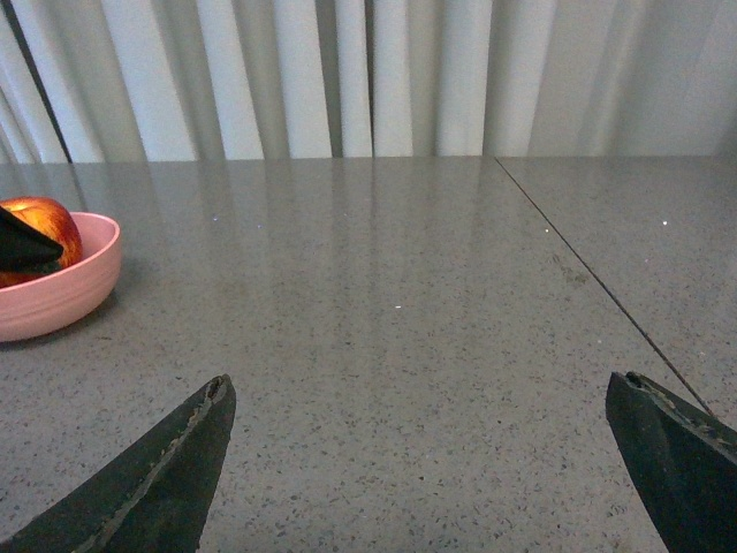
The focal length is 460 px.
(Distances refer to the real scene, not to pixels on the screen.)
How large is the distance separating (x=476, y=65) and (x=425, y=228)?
0.997 ft

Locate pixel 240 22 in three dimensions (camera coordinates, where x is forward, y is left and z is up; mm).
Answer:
(605, 171, 345)

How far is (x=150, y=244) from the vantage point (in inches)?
17.70

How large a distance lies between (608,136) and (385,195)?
0.41 metres

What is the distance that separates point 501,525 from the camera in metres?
0.20

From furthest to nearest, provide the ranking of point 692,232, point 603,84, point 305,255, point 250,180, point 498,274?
point 603,84
point 250,180
point 692,232
point 305,255
point 498,274

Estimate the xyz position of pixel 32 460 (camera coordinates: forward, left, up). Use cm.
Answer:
(23.1, 17.1, -9.1)

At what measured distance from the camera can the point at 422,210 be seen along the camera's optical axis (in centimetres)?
51.4

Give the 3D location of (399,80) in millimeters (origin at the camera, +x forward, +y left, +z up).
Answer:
(634, -42, 280)

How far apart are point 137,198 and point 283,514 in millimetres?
487

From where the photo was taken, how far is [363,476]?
0.724 ft

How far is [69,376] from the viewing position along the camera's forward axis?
0.28 m

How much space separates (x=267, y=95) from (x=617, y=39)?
1.661 ft

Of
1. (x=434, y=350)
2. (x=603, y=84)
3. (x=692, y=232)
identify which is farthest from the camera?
(x=603, y=84)

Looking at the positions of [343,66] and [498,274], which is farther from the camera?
[343,66]

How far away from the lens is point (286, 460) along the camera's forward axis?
0.752ft

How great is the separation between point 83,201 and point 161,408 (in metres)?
0.42

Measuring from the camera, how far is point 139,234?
0.47 metres

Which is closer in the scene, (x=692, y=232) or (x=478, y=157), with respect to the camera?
(x=692, y=232)

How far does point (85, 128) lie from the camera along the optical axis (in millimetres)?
672

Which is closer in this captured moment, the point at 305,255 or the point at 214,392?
the point at 214,392

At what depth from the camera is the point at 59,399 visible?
0.877 ft

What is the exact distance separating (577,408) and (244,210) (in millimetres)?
405
